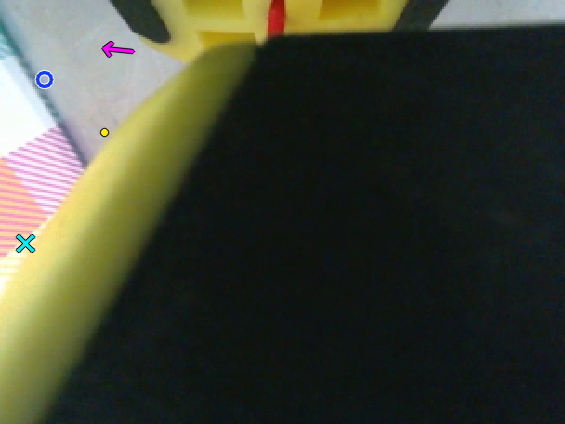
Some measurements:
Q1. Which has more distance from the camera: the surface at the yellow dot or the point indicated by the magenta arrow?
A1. The surface at the yellow dot.

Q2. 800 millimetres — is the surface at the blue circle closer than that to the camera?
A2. Yes.

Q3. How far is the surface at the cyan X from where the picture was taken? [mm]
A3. 406 millimetres.

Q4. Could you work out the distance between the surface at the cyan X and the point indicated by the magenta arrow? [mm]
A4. 244 millimetres.

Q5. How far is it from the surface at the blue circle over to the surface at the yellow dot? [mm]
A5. 85 millimetres.

